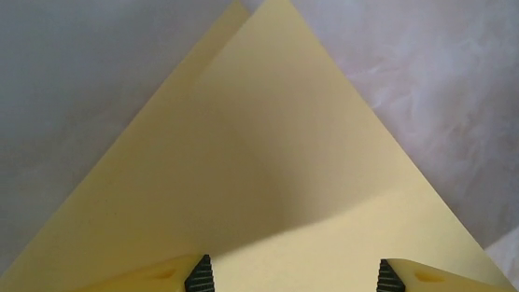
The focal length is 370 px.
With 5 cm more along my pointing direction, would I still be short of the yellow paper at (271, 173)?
No
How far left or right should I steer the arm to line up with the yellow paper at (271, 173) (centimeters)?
0.8 cm to the left
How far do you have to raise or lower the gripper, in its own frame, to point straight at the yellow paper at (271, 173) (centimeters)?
1.4 cm up
